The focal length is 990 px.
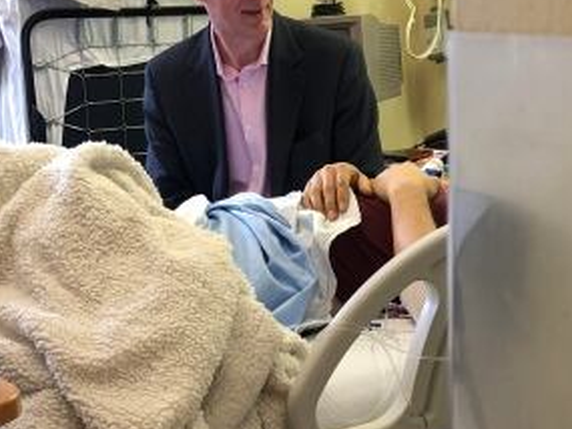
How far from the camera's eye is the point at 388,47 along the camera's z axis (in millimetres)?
2920

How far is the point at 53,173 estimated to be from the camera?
1.37m

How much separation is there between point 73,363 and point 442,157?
3.89ft

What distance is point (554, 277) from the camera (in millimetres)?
339

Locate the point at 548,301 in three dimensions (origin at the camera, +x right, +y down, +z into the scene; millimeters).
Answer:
(93, 31, 344)

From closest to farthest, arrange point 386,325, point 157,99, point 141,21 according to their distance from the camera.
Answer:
point 386,325 < point 157,99 < point 141,21

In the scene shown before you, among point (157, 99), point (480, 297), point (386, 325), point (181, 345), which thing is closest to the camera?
point (480, 297)

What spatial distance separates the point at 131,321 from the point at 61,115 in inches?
60.1

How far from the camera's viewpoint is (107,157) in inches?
56.3

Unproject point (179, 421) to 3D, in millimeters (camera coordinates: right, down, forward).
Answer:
(-115, 232, 1146)

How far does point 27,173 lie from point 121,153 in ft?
0.42

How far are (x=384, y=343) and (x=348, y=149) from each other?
33.9 inches

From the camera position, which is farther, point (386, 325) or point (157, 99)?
point (157, 99)

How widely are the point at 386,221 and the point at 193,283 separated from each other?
21.4 inches

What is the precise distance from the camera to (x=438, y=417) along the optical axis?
1331mm

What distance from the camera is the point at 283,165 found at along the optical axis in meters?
2.21

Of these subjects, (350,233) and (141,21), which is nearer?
(350,233)

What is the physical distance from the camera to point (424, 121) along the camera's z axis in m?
3.18

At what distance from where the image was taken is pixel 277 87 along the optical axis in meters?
2.21

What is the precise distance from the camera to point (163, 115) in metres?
2.31

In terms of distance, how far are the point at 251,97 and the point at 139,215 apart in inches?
39.2

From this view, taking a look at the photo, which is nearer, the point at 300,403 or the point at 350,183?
the point at 300,403

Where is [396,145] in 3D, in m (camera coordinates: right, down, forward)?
(0.35, -0.22, 3.13)
